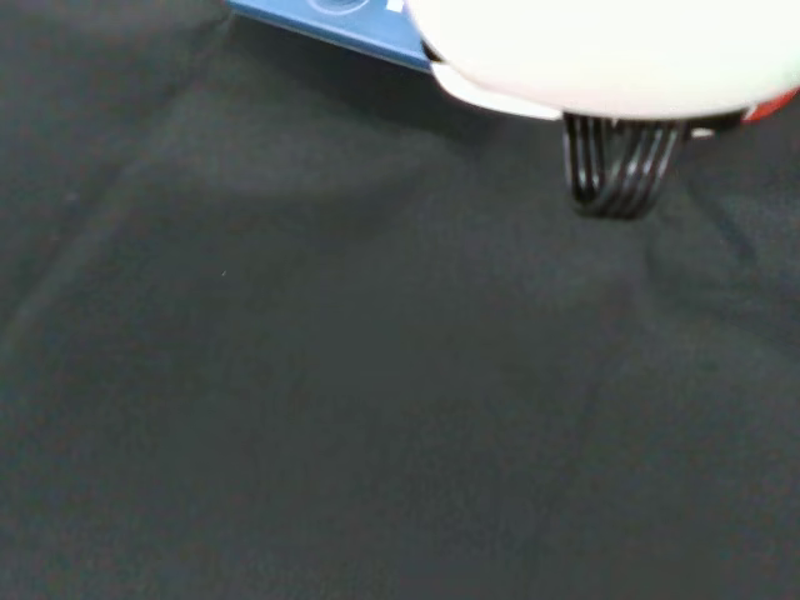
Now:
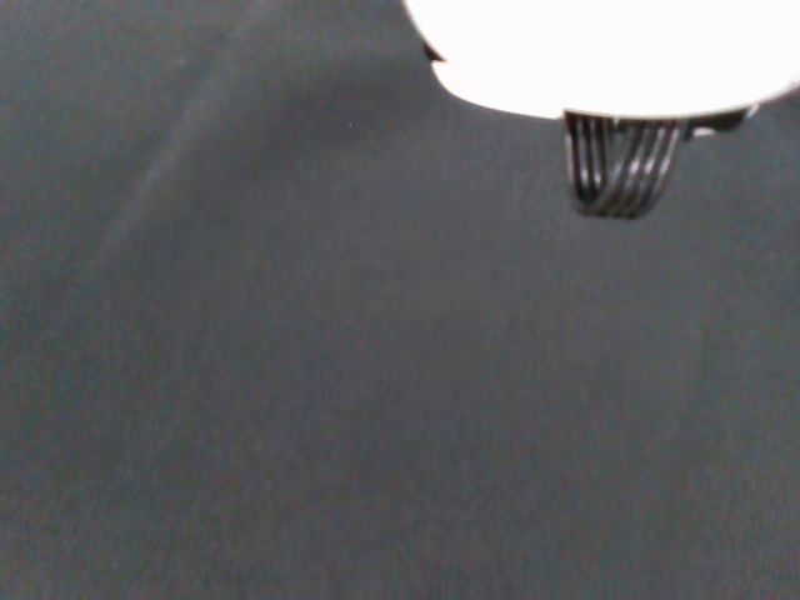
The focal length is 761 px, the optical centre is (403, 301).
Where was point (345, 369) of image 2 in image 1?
[183, 537]
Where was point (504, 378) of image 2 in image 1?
[335, 564]
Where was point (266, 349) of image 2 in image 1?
[113, 507]
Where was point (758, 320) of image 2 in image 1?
[598, 528]
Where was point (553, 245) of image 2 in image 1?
[409, 421]
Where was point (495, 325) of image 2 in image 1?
[337, 504]
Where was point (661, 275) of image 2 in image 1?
[510, 466]
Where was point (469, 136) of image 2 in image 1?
[348, 295]
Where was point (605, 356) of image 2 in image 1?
[438, 551]
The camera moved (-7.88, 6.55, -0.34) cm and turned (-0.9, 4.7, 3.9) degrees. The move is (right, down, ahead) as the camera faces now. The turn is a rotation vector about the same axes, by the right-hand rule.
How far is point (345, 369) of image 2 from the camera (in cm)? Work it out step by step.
In image 1: (183, 537)
Lens distortion: small
Corrected for the turn = (183, 537) rotated by (0.9, -4.7, -3.9) degrees = (132, 547)
Disparity in x = 132 − 345 = -213 px
Pixels from centre = 132 − 403 = -271 px
Depth = (focal length × move right − pixels from centre × move ahead) / disparity = (761 × (-7.88) − (-271) × (-0.34)) / (-213) = (-5996.68 − 92.14) / (-213) = -6088.82 / (-213) = 28.6 cm
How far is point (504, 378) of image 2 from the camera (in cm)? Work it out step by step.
In image 1: (335, 564)
Lens distortion: small
Corrected for the turn = (335, 564) rotated by (0.9, -4.7, -3.9) degrees = (290, 559)
Disparity in x = 290 − 504 = -214 px
Pixels from centre = 290 − 403 = -113 px
Depth = (focal length × move right − pixels from centre × move ahead) / disparity = (761 × (-7.88) − (-113) × (-0.34)) / (-214) = (-5996.68 − 38.42) / (-214) = -6035.1 / (-214) = 28.2 cm
